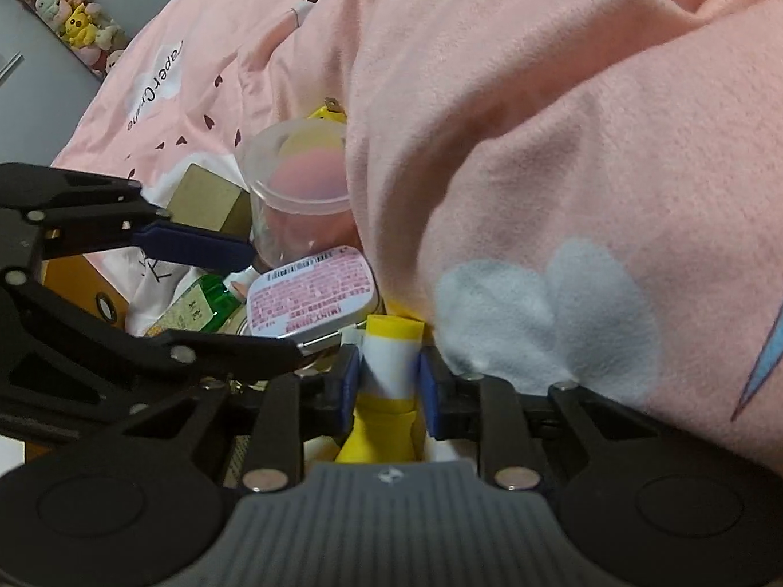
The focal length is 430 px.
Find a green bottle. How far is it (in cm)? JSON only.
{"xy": [206, 304], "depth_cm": 24.9}
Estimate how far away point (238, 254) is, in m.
0.187
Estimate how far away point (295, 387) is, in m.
0.092
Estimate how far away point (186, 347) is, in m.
0.115
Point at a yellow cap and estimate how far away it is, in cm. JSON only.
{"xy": [391, 327], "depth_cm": 13.5}
